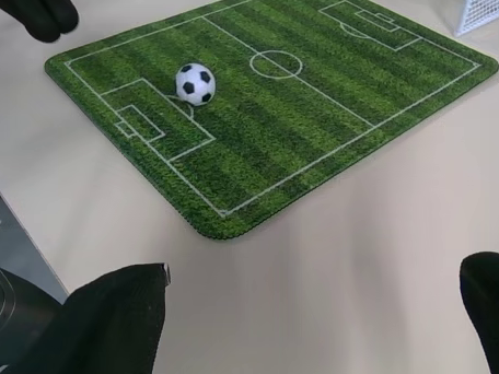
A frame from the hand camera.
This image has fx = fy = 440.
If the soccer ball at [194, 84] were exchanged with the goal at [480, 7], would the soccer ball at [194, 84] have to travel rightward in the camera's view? Yes.
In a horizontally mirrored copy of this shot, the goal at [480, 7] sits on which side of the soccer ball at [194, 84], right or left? Left.
